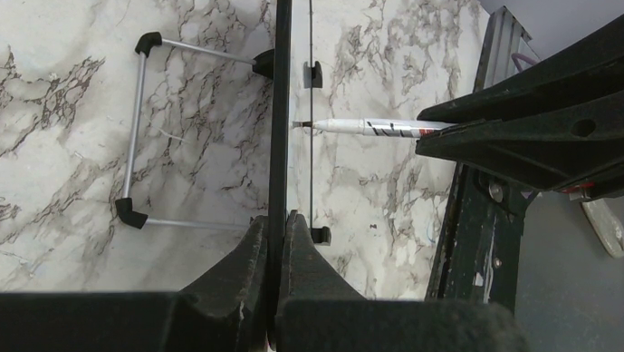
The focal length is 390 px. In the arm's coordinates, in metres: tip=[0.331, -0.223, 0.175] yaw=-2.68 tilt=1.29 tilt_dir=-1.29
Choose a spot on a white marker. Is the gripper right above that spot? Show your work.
White marker: at (410, 126)
Where the gripper would land: (168, 271)
Error right in the picture: about 0.082 m
Error up in the picture: about 0.063 m
Picture right, in the arm's axes = (cos(yaw), sin(yaw)) = (cos(-2.68), sin(-2.68)) = (-0.895, -0.445)
Picture up, in the arm's axes = (-sin(yaw), cos(yaw)) = (0.445, -0.895)
Move = error right * picture right + error up * picture up = 0.082 * (-0.895, -0.445) + 0.063 * (0.445, -0.895) = (-0.045, -0.093) m
New position = tip + move = (0.331, -0.223) + (-0.045, -0.093) = (0.286, -0.316) m
Distance to move = sqrt((-0.045)^2 + (-0.093)^2) = 0.103 m
Lined up (within 0.02 m)? 0.103 >= 0.02, so no
